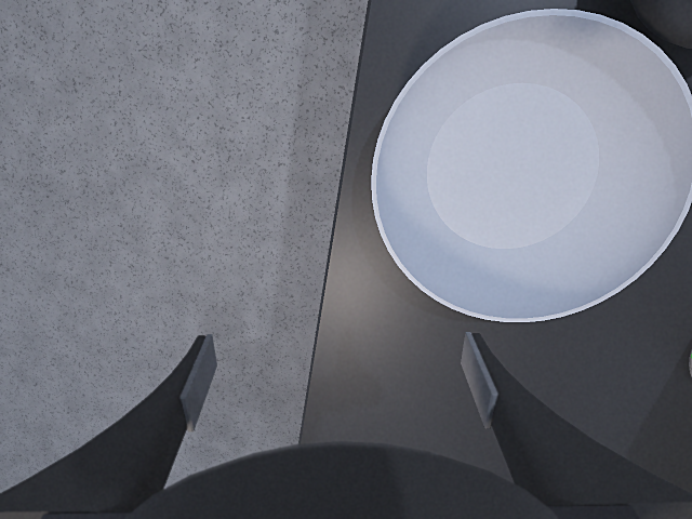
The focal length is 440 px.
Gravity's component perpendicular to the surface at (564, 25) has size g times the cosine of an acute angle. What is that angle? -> 70°.
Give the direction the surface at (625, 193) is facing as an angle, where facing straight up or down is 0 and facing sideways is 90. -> 46°.
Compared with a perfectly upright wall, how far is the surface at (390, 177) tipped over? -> 33°.
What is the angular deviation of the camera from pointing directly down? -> 22°.
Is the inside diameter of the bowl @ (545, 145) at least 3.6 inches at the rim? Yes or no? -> Yes.
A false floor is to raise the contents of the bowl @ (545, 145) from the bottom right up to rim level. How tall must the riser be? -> 1.4 inches.
